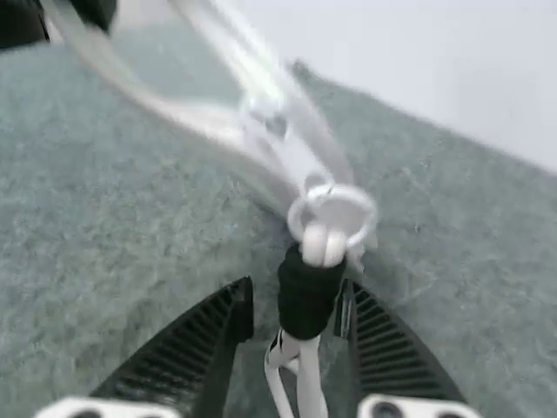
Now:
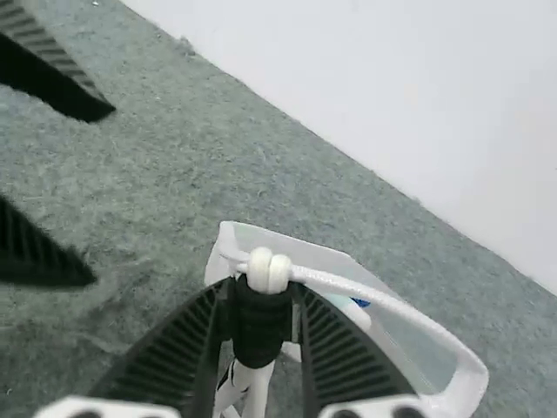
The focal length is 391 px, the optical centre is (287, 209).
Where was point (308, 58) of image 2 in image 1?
[457, 47]
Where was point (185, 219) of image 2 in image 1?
hidden
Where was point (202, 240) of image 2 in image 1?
hidden
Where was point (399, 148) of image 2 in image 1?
out of view
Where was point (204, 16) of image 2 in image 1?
[321, 30]
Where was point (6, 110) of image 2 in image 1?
[125, 164]
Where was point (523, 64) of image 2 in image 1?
out of view
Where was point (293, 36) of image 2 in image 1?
[434, 24]
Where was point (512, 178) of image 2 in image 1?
out of view
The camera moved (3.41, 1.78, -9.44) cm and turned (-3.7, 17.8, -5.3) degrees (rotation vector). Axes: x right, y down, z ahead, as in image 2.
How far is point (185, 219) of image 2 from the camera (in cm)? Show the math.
Match in image 1: hidden, so can't triangulate
Depth by eye ~ 37.3 cm
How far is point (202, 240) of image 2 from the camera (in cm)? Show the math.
Match in image 1: hidden, so can't triangulate
Depth by eye ~ 36.1 cm
